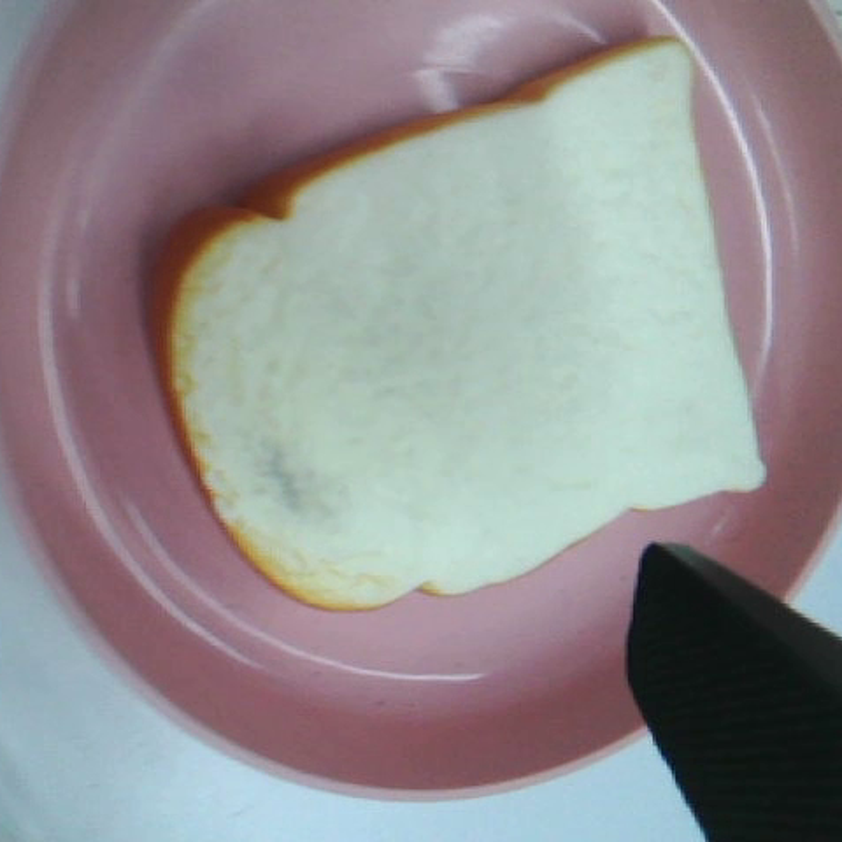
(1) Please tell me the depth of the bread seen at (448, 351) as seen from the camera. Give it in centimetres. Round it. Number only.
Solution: 18
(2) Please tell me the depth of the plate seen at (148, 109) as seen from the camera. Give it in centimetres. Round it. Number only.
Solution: 18
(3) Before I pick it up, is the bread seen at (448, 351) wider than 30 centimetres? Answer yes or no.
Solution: No
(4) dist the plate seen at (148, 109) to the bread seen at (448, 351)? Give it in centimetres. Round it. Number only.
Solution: 8
